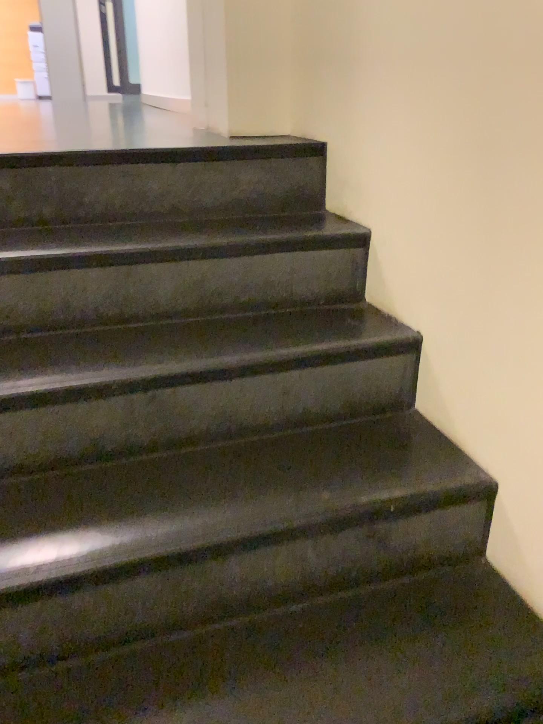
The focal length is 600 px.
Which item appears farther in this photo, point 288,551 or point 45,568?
point 288,551

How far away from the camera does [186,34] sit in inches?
80.0

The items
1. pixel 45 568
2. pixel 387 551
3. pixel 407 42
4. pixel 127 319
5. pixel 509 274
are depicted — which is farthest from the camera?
pixel 127 319

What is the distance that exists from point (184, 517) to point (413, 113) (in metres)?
0.85

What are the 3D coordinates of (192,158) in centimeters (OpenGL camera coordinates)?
(-19, 48, -148)

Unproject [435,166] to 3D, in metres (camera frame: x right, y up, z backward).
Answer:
(0.30, 0.34, -1.09)

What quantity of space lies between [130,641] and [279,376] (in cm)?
52

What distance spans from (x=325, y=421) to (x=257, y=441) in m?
0.15

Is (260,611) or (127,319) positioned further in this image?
(127,319)

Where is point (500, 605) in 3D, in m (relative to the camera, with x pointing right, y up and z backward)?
(0.39, -0.42, -1.01)

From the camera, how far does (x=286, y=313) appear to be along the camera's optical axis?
138 cm

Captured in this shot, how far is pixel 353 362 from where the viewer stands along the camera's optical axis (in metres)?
1.20

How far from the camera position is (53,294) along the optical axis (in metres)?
1.22

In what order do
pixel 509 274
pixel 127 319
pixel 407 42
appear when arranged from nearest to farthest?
pixel 509 274 < pixel 407 42 < pixel 127 319

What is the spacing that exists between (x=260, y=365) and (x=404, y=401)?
33 centimetres

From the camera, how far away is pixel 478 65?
37.2 inches

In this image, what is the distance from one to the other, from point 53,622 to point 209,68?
179 centimetres

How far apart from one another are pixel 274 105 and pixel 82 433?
45.4 inches

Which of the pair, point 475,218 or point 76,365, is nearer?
point 475,218

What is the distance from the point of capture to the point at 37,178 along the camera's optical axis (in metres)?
1.37

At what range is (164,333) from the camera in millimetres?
1285

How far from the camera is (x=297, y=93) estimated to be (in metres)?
1.69

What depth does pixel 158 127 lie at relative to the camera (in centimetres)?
209
